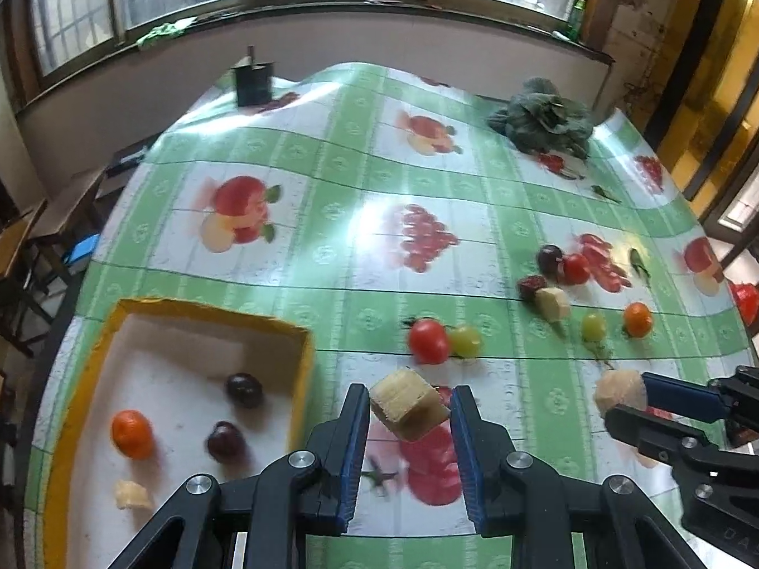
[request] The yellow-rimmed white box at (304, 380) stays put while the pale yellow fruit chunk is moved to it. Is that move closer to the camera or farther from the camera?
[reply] Farther.
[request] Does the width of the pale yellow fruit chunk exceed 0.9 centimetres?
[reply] Yes.
